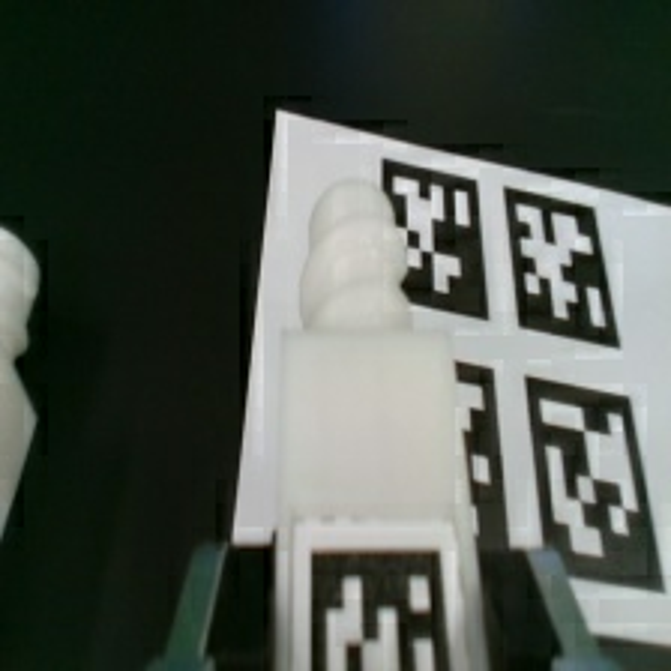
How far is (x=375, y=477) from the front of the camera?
0.076m

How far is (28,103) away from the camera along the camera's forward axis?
0.211 m

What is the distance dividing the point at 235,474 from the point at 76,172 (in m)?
0.106

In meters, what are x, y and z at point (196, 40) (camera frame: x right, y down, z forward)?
(-0.073, -0.083, 0.241)

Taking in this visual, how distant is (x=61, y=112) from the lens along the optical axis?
0.698 ft

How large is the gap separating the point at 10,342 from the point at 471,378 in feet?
0.550

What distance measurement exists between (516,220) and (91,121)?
0.652 feet

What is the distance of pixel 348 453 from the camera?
7.7 cm

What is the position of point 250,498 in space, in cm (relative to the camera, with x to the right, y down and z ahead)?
(-3.2, 3.3, 16.6)

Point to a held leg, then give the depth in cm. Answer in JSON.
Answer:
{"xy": [354, 420], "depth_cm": 7.8}

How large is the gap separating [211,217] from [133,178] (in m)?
0.035

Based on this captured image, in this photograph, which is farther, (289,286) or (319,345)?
(289,286)

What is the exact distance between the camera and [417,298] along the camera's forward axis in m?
0.205

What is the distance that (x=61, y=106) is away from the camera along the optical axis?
21.4 centimetres

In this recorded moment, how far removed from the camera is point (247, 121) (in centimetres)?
22.7

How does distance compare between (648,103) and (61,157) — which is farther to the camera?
(648,103)

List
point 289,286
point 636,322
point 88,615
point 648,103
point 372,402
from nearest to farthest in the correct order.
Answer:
point 372,402 → point 88,615 → point 289,286 → point 636,322 → point 648,103

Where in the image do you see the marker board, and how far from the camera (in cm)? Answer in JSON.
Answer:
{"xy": [540, 301], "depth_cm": 21.4}

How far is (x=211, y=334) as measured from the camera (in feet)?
0.612
